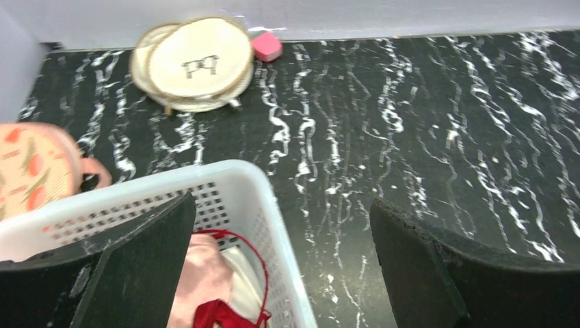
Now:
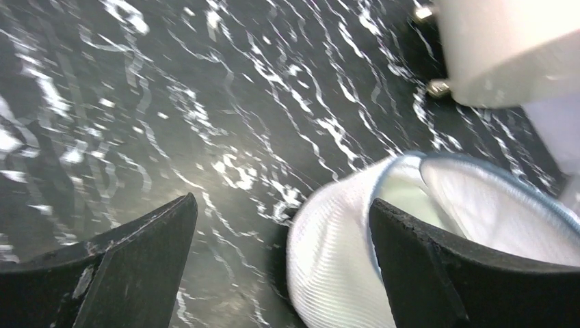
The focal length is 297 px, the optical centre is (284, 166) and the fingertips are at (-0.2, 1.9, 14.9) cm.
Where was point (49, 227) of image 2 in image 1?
[304, 226]
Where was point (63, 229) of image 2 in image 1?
[310, 230]
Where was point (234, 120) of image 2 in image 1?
[447, 210]
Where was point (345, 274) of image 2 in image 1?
out of view
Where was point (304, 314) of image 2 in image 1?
out of view
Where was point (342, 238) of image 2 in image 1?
out of view
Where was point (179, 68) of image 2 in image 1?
[415, 160]
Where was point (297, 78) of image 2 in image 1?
[517, 198]
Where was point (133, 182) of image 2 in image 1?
[359, 221]
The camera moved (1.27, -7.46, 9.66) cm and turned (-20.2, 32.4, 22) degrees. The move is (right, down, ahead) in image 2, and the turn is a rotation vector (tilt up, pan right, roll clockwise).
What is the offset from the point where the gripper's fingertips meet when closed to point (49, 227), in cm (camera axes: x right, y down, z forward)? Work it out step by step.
Same point in image 1: (304, 226)
Lens distortion: small
Without the rotation = (304, 226) rotated by (20.2, -32.4, -22) degrees = (129, 143)
Parallax in y = 143 - 227 = -84 px
Pixels from centre = 143 - 166 = -23 px
Depth = (focal length * move down - pixels from centre * move ahead) / parallax = (297 * (-7.46) - (-23) * 9.66) / (-84) = (-2215.62 - (-222.18)) / (-84) = -1993.44 / (-84) = 23.7 cm
Right of the camera: about -19.1 cm
Down from the camera: about 5.0 cm
From the fingertips = (right, down, depth) - fingertips = (-19.1, 5.0, 23.7) - (-0.2, 1.9, 14.9) = (-18.9, 3.1, 8.8) cm
Would the fingertips close on that exact spot? no
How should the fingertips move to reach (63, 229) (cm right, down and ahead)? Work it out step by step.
Same point in image 1: (310, 230)
Lens distortion: small
Without the rotation = (310, 230) rotated by (20.2, -32.4, -22) degrees = (137, 144)
Parallax in y = 144 - 229 = -85 px
Pixels from centre = 144 - 166 = -22 px
Depth = (focal length * move down - pixels from centre * move ahead) / parallax = (297 * (-7.46) - (-22) * 9.66) / (-85) = (-2215.62 - (-212.52)) / (-85) = -2003.1 / (-85) = 23.6 cm
Right of the camera: about -17.8 cm
Down from the camera: about 5.1 cm
From the fingertips = (right, down, depth) - fingertips = (-17.8, 5.1, 23.6) - (-0.2, 1.9, 14.9) = (-17.6, 3.2, 8.7) cm
Would the fingertips close on that exact spot? no
